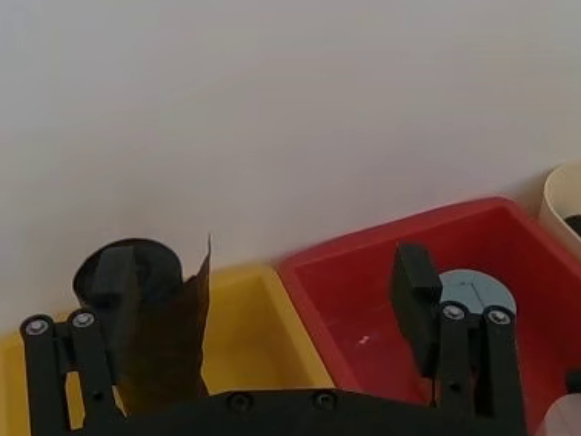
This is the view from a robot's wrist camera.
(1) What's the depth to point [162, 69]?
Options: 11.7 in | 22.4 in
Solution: 11.7 in
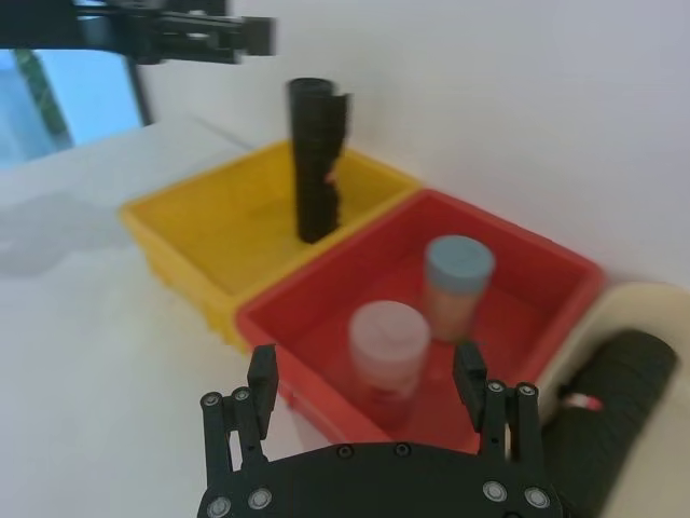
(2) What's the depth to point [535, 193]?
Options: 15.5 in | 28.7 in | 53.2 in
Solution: 15.5 in
